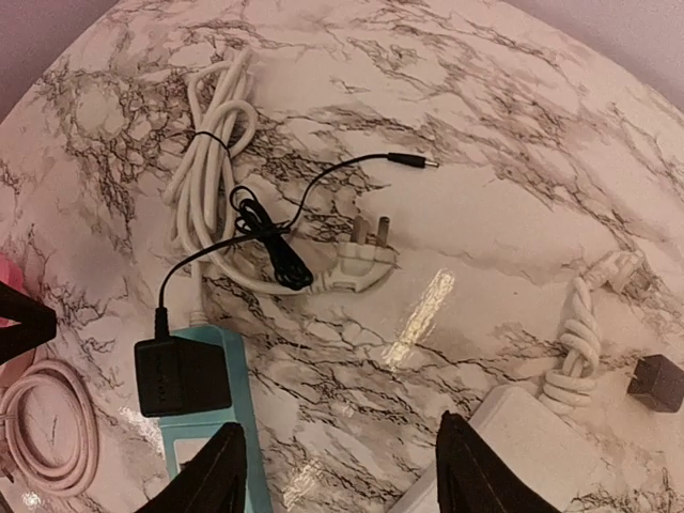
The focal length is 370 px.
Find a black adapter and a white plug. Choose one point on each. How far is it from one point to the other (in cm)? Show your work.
Black adapter: pixel (182, 373), depth ≈ 14.3 cm
White plug: pixel (364, 264), depth ≈ 20.4 cm
Gap in the image plane ≈ 9.4 cm
Depth gap = 20.4 - 14.3 = 6.1 cm
Distance = sqrt(gap in the image plane^2 + depth gap^2) = sqrt(9.4^2 + 6.1^2) = 11.2 cm
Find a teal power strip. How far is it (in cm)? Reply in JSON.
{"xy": [186, 433], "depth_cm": 17.8}
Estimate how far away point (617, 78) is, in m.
0.264
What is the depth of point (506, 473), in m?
0.063
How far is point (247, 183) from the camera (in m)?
0.260
